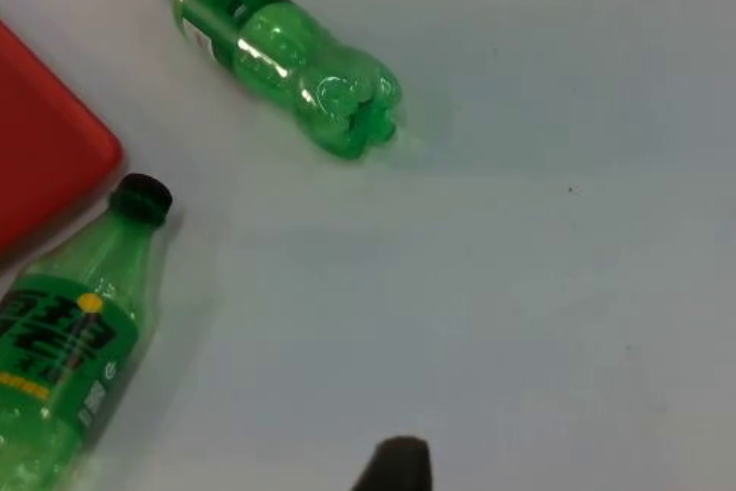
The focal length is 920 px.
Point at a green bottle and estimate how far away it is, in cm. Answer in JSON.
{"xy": [340, 92], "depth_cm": 52.2}
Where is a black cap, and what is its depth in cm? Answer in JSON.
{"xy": [142, 198], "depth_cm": 49.3}
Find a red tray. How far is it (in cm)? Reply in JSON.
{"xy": [52, 151], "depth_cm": 56.8}
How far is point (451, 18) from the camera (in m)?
0.642
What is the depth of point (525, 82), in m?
0.595
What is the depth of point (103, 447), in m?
0.439
